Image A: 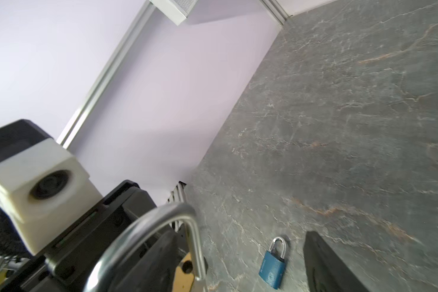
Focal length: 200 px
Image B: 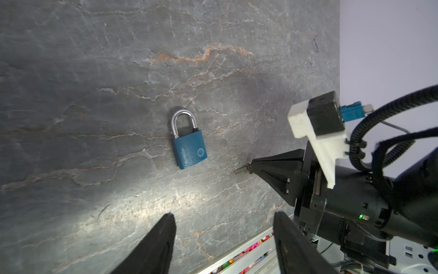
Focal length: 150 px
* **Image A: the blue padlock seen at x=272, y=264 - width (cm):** 3.7
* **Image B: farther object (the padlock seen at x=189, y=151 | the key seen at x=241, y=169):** key
